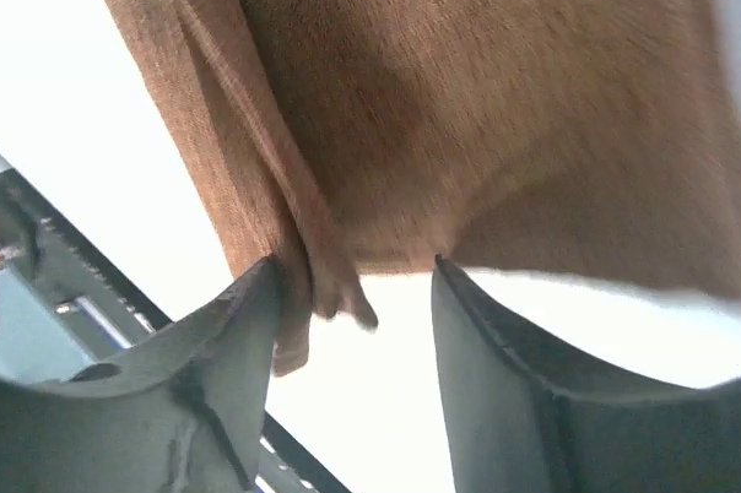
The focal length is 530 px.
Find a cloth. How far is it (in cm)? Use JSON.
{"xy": [437, 85], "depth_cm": 13.1}
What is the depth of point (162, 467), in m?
0.067
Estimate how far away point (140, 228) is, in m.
0.276
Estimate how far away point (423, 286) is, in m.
0.174
